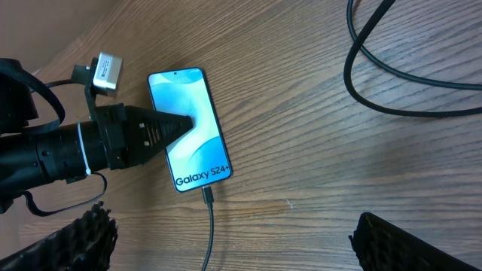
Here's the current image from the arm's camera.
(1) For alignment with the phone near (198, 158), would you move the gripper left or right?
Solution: left
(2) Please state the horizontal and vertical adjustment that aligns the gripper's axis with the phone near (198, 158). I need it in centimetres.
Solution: left: 5.4 cm; down: 9.0 cm
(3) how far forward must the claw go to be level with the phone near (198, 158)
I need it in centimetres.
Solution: ~20.5 cm
